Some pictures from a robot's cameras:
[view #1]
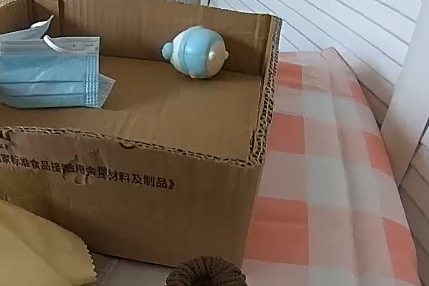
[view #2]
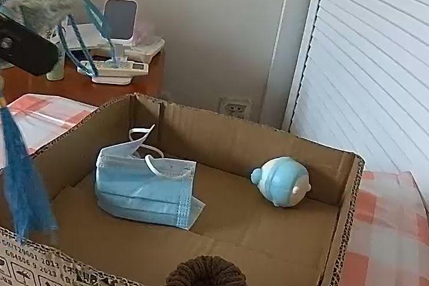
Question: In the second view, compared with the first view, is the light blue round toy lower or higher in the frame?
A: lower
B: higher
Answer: A

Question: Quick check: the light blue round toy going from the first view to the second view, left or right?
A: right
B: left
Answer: A

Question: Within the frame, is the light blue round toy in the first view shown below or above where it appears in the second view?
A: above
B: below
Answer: A

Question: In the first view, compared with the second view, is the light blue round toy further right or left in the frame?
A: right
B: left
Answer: B

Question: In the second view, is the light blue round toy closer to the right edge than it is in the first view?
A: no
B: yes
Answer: B

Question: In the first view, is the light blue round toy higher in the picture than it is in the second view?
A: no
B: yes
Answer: B

